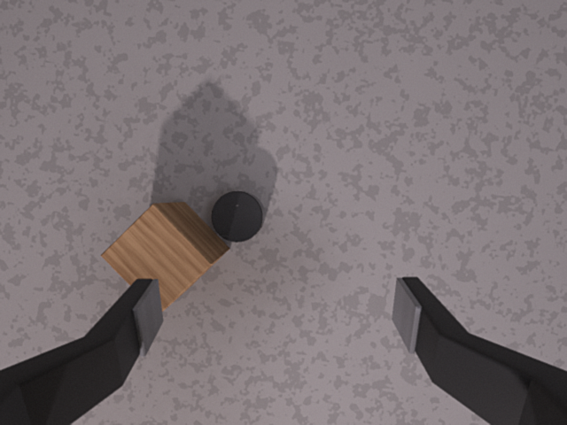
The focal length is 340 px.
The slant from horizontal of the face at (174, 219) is 89°.
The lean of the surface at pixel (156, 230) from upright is 90°.
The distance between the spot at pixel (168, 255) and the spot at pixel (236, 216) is 0.049 meters.
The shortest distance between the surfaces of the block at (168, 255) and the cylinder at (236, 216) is 0.006 meters.
